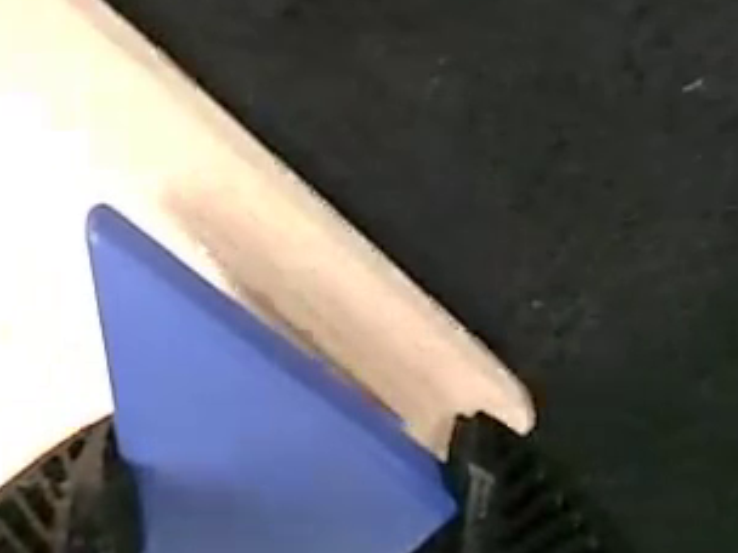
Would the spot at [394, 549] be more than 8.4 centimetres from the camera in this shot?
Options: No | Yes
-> Yes
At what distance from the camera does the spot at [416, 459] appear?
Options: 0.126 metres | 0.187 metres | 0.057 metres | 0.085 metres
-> 0.126 metres
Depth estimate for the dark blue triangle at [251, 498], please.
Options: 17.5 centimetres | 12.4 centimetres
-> 12.4 centimetres
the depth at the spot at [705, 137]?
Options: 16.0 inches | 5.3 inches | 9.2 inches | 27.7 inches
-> 5.3 inches
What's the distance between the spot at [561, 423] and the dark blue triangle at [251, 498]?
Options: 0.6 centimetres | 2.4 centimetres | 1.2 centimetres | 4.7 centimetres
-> 4.7 centimetres
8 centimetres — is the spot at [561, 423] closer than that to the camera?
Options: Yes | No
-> No
